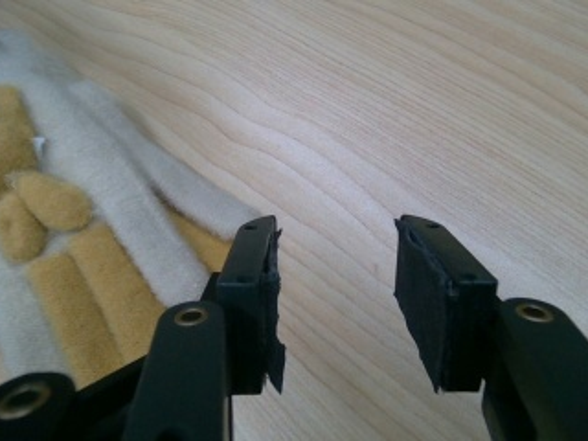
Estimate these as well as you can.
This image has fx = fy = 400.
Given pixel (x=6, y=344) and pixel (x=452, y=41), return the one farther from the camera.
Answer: Pixel (x=452, y=41), I'd say.
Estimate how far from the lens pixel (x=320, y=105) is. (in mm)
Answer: Looks like 203 millimetres.
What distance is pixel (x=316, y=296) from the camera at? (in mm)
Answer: Close to 162 millimetres.
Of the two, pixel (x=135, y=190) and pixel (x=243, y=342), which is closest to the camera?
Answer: Pixel (x=243, y=342) is nearer the lens.
